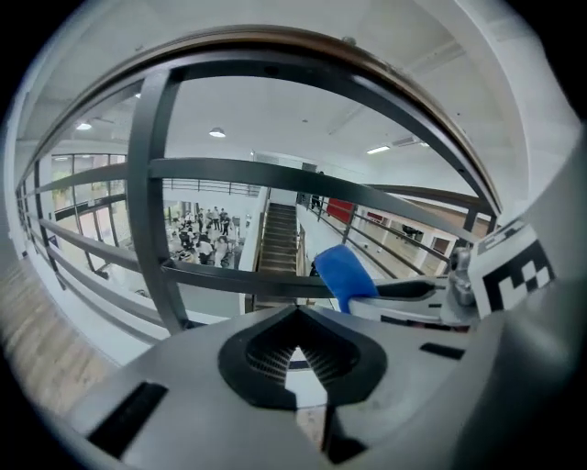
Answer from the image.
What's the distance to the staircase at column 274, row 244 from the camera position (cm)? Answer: 480
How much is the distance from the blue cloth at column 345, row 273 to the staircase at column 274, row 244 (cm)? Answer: 470
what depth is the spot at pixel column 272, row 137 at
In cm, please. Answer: 500
